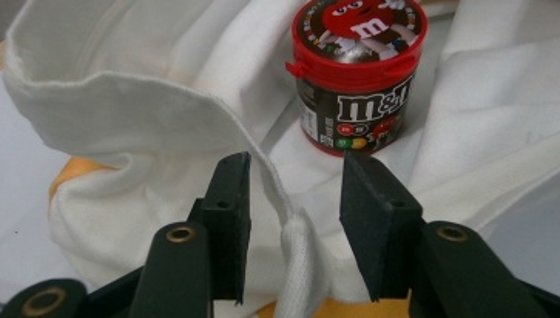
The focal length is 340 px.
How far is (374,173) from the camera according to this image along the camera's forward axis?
0.09 meters

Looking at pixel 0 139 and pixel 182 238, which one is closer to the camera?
pixel 182 238

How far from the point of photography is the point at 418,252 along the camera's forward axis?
0.07 metres

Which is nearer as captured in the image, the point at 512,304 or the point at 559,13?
the point at 512,304

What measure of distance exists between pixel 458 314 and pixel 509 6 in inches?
8.82

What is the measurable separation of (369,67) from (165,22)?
120 millimetres

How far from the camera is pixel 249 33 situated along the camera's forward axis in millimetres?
201

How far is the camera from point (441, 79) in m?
0.18

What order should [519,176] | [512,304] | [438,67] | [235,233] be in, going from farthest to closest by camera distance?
[438,67] → [519,176] → [235,233] → [512,304]

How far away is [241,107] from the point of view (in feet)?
0.61

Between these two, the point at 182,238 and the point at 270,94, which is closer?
the point at 182,238

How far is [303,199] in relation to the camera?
7.28 inches

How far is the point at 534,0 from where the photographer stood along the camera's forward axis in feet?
0.70

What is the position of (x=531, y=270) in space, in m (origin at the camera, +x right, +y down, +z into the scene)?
(0.116, 0.052, 0.160)

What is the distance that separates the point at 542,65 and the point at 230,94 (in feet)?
0.54

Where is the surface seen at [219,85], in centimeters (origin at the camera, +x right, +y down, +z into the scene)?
(-3.4, -4.1, 18.7)

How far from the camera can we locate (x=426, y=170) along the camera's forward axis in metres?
0.14

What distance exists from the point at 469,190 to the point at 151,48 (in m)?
0.17

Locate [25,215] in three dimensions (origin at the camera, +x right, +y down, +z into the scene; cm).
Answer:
(-16.9, 3.7, 21.2)

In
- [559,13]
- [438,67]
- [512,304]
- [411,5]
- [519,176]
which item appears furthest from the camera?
[559,13]

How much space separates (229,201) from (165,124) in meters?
0.05

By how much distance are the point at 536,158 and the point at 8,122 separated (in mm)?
352

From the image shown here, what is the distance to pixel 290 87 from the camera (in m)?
0.23
